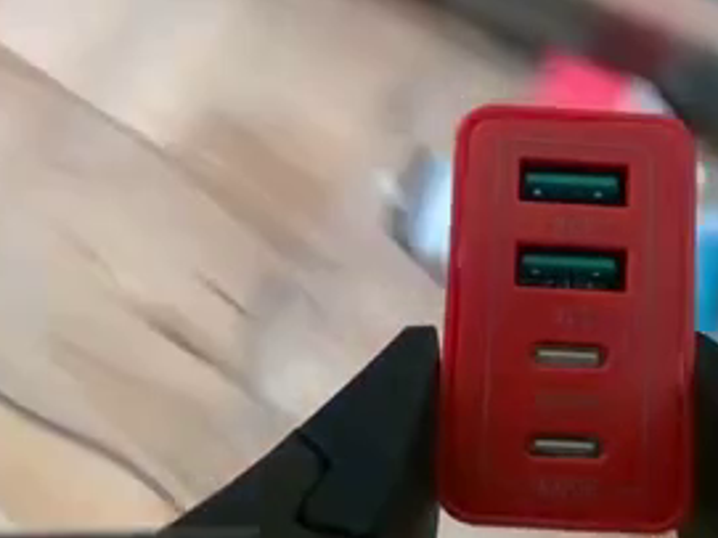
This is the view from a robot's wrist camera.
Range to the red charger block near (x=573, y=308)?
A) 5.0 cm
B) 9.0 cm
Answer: B
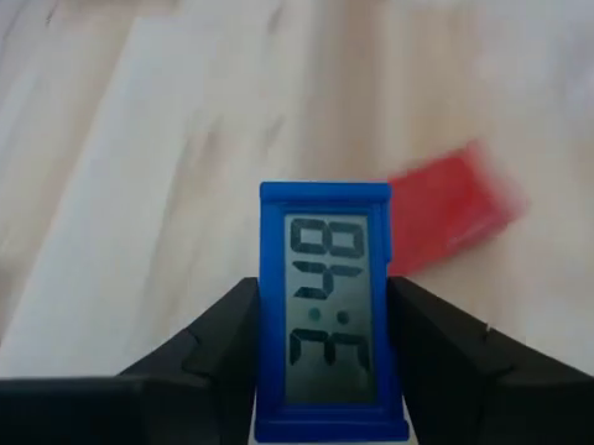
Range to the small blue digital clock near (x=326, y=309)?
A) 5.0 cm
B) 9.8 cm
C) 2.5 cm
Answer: B
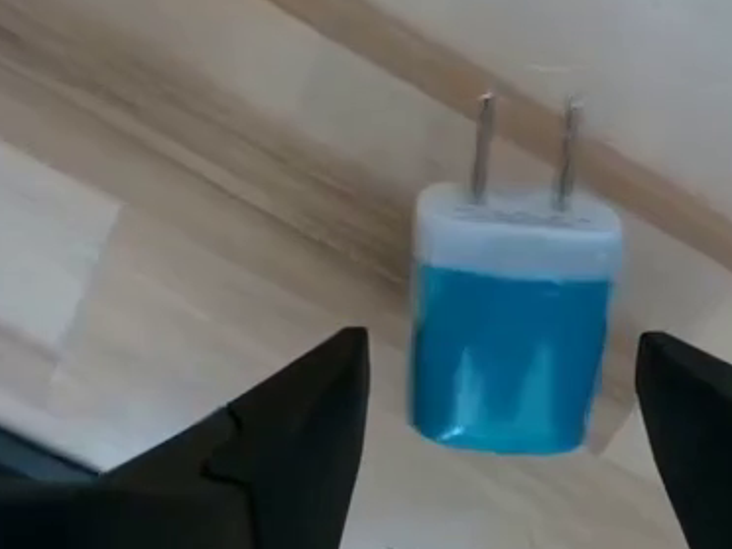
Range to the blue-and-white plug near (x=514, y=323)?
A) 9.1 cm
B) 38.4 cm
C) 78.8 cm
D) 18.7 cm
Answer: A
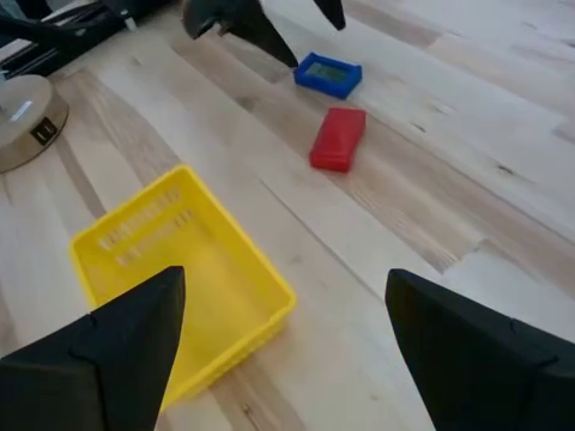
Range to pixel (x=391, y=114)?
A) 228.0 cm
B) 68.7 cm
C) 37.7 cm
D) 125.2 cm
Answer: C
